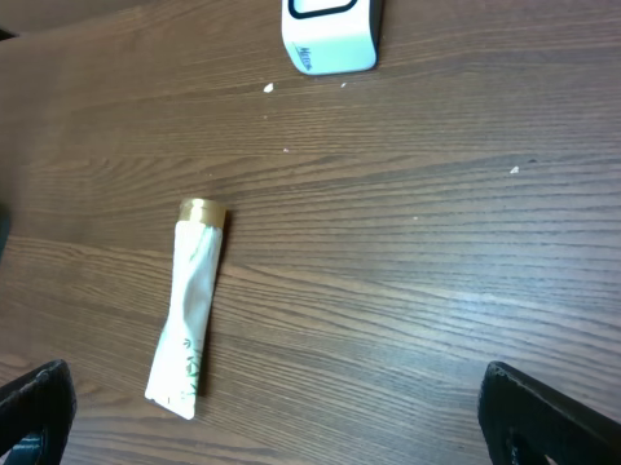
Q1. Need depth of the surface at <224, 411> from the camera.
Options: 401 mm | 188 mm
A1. 401 mm

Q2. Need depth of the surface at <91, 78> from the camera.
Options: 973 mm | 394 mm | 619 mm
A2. 619 mm

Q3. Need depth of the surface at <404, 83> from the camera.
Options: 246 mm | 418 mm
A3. 418 mm

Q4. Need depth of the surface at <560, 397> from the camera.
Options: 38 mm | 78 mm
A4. 78 mm

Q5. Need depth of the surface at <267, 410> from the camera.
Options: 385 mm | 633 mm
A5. 385 mm

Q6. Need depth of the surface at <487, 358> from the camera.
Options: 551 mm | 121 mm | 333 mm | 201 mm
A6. 333 mm

